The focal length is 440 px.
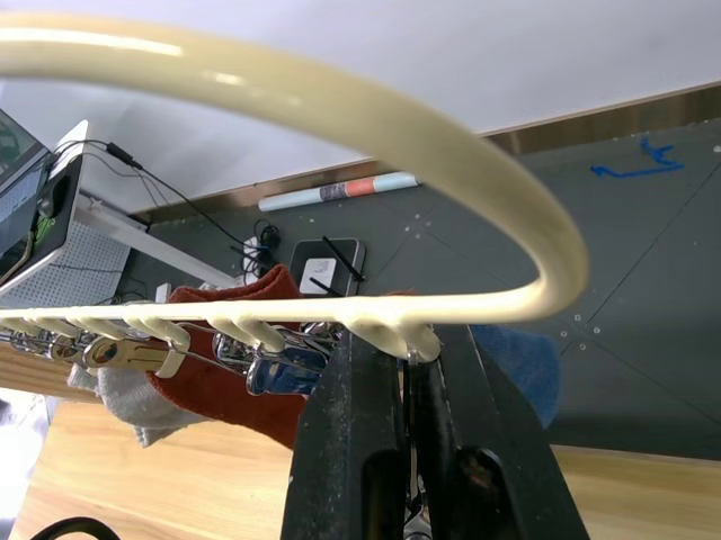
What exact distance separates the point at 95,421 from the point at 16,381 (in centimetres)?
10.1

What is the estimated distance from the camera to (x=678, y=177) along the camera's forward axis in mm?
894

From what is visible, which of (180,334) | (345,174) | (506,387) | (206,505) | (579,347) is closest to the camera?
(506,387)

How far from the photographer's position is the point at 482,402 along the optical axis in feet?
0.210

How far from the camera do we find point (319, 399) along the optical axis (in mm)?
65

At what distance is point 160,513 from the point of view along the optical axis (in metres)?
0.405

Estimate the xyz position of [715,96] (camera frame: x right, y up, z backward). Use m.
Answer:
(0.705, 0.338, -0.856)

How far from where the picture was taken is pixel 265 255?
1391 millimetres

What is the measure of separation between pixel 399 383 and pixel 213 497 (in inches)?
15.07

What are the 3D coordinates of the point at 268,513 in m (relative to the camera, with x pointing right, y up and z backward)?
(-0.072, -0.195, -0.342)

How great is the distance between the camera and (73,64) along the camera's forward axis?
46 mm

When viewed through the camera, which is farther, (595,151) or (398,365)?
(595,151)

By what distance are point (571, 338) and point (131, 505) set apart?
799 mm

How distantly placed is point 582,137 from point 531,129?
0.392 ft

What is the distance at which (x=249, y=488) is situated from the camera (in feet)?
1.181

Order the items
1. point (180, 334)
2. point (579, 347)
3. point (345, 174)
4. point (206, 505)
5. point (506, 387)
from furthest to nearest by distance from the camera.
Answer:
point (345, 174)
point (579, 347)
point (206, 505)
point (180, 334)
point (506, 387)

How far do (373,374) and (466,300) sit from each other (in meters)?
0.018

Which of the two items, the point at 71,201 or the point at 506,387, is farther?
the point at 71,201

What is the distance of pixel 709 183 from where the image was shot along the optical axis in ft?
2.825

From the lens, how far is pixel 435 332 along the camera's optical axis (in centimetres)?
7.6

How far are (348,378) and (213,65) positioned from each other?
46mm

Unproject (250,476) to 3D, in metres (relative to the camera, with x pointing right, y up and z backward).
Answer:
(-0.092, -0.176, -0.364)

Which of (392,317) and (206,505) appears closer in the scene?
(392,317)
